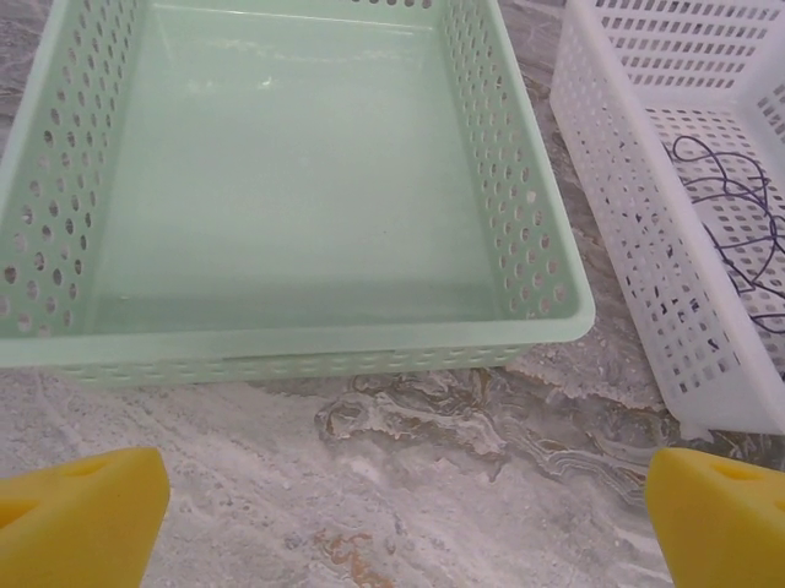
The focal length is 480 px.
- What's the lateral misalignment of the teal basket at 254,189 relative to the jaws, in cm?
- Best guess: 9.8 cm to the left.
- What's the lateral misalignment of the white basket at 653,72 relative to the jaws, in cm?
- Best guess: 21.2 cm to the right.
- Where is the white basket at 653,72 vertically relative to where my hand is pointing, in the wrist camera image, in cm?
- Target offset 6.8 cm up.
